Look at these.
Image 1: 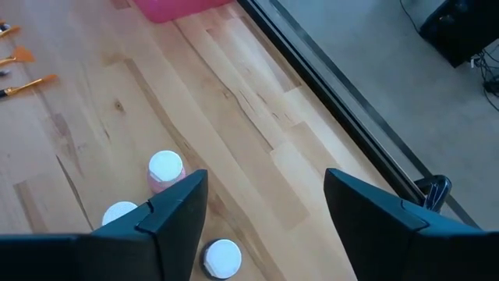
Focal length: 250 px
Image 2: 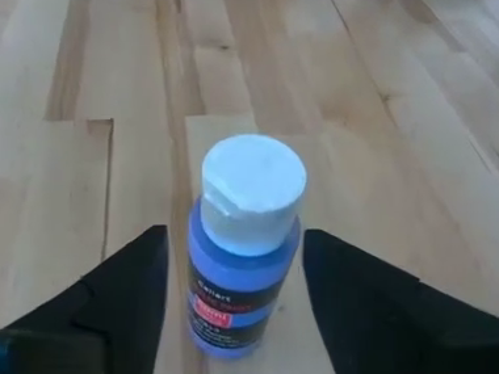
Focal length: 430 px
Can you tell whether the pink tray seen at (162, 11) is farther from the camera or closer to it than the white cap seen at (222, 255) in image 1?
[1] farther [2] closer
[1] farther
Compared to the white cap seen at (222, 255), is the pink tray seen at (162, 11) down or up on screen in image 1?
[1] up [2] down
[1] up
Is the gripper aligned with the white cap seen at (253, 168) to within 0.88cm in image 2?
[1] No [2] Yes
[1] No
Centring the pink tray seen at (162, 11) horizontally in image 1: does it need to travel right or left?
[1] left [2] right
[2] right
